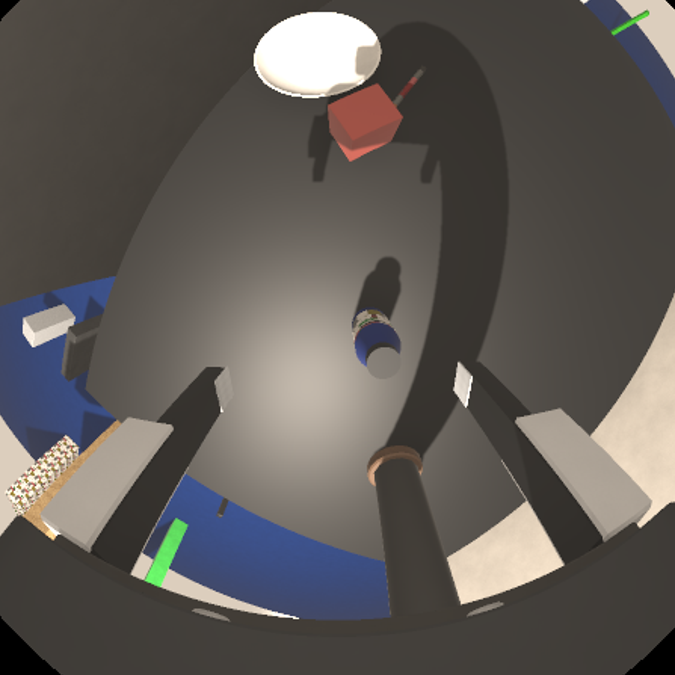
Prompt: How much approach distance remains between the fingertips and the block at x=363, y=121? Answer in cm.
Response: Roughly 16.0 cm

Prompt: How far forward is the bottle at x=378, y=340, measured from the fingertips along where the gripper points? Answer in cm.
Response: Roughly 12.6 cm

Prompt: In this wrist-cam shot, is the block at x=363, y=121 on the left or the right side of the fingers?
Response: Right

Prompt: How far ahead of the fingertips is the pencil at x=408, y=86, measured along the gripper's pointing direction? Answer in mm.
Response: Roughly 229 mm

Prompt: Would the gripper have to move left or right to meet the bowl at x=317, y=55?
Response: Left

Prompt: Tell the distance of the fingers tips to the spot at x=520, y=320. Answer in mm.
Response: Roughly 350 mm

